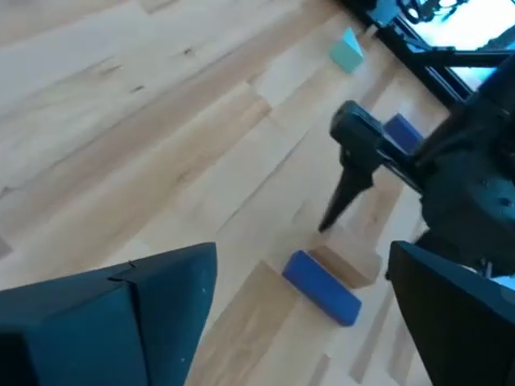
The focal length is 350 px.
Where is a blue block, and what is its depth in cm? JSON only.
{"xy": [307, 275], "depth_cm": 30.1}
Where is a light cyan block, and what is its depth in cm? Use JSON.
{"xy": [346, 50], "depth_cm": 46.7}
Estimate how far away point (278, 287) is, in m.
0.297
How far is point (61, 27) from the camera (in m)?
0.297
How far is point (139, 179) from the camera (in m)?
0.277
